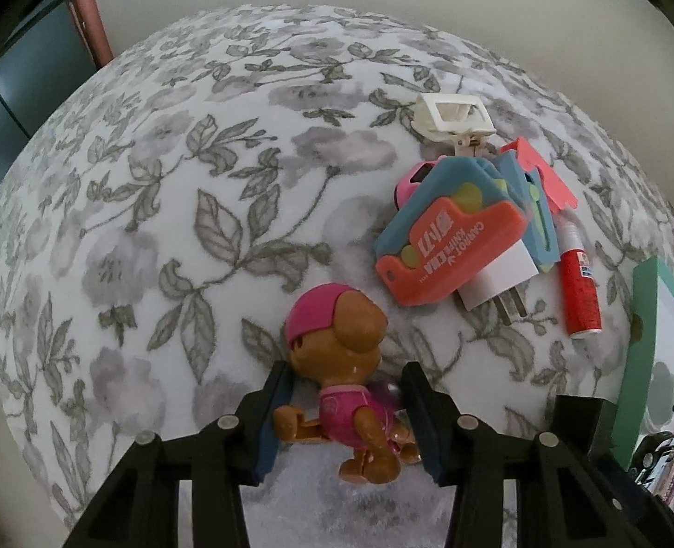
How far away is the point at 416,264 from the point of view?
113 mm

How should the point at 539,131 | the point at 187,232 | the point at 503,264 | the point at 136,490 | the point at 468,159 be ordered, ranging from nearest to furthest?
the point at 136,490
the point at 468,159
the point at 503,264
the point at 187,232
the point at 539,131

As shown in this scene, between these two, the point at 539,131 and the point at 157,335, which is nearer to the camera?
the point at 157,335

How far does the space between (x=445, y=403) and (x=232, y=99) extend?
259 millimetres

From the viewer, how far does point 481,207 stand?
85mm

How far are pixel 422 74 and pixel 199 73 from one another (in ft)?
0.77

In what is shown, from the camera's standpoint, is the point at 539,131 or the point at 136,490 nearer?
the point at 136,490

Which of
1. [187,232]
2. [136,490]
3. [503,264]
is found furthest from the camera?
[187,232]

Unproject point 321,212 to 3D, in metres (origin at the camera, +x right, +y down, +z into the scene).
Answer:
(-0.009, -0.034, 0.154)

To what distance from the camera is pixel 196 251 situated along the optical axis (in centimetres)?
14.5

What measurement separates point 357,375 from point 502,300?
91 millimetres

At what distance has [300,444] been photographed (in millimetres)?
110

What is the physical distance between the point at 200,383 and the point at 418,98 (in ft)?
0.70

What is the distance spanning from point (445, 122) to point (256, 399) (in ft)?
0.60

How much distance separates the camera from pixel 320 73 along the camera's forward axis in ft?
0.70

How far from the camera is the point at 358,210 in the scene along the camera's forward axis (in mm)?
154

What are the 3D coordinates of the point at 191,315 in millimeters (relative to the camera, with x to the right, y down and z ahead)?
(-75, 20, 131)

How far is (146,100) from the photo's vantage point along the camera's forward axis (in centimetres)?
21.7

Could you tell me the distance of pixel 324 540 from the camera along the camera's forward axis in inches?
3.54

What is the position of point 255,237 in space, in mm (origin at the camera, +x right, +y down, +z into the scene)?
(-44, -20, 148)

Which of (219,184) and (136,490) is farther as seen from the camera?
(219,184)

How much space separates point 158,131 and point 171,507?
260 mm

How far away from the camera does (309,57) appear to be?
0.753ft
